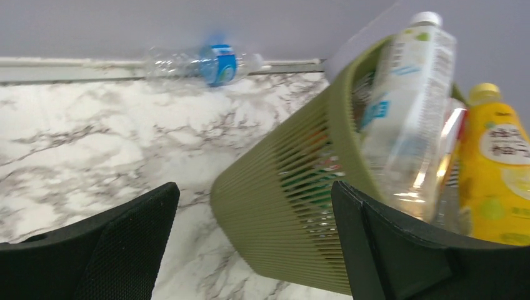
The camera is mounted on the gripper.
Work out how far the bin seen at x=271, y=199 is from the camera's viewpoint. 27.7 centimeters
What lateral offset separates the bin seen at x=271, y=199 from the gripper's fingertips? 1.2 centimeters right
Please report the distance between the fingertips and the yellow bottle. 22.4 centimeters
